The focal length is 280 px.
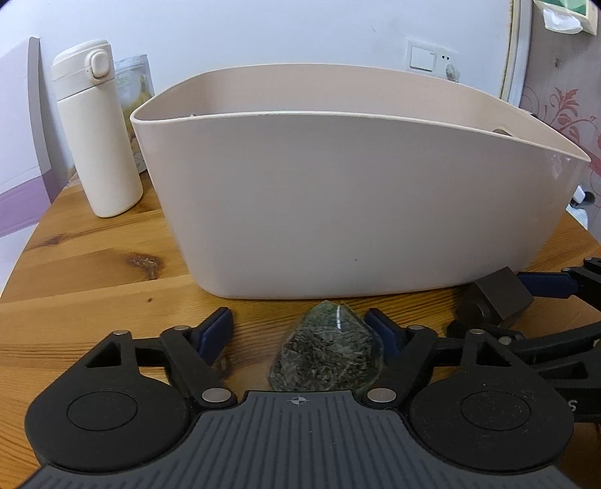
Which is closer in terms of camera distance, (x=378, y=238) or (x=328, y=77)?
(x=378, y=238)

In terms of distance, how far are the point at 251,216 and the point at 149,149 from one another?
0.051m

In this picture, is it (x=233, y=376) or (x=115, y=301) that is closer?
(x=233, y=376)

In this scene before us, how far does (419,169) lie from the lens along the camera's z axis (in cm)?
9.6

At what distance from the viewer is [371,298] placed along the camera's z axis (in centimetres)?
17.1

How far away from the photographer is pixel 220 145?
0.293ft

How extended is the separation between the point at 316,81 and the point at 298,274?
20.1 centimetres

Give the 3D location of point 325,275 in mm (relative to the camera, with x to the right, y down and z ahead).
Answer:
(14, 15, 145)

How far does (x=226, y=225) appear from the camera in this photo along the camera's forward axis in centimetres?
11.8

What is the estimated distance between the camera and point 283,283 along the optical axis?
0.493 feet

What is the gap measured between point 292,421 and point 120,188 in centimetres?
26.8

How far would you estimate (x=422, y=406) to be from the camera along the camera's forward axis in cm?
5.3

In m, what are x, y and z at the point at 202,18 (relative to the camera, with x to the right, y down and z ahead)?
(-0.172, -0.406, 0.353)

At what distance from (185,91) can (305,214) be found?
14.8 centimetres

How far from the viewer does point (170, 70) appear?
0.401 m

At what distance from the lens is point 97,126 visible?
0.598ft

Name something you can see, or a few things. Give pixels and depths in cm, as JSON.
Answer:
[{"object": "wooden counter", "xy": [93, 271], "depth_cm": 18.7}]

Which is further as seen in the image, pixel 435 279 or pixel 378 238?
pixel 435 279
